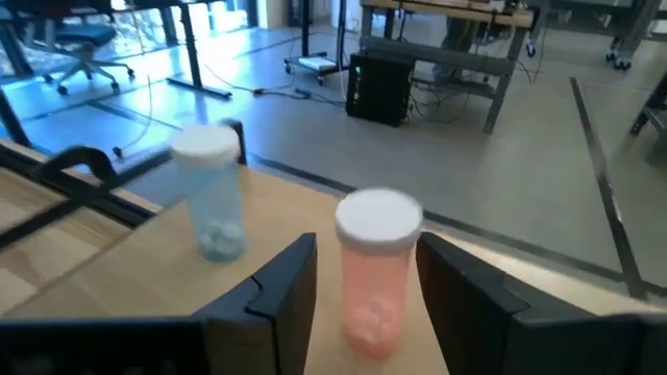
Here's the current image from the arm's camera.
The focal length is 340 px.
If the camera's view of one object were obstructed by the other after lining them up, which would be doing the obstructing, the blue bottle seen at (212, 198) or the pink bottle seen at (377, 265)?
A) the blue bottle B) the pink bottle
B
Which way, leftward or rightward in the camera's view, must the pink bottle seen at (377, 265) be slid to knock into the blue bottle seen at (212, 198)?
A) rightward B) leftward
B
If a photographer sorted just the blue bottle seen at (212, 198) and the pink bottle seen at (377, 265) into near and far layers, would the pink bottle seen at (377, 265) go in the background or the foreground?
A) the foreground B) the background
A
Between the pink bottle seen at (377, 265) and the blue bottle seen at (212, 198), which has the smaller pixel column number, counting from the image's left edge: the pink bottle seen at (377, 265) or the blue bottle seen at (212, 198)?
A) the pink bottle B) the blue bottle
B
